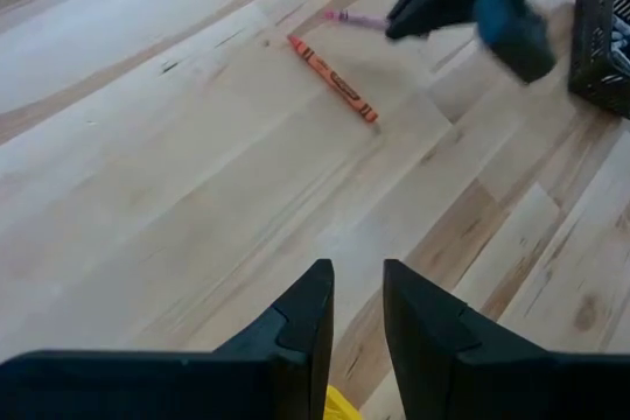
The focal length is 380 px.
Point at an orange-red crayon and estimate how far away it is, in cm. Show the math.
Location: (336, 82)
Edge pixels: (289, 36), (374, 119)
Span in pixels = sqrt((374 - 289)^2 + (119 - 36)^2) = 119 px
Real span: about 9.2 cm
Depth = focal length * real span / span in pixels = 380 * 9.2 / 119 = 29.4 cm
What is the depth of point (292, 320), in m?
0.068
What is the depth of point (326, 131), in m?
0.284
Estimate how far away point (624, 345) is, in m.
0.327
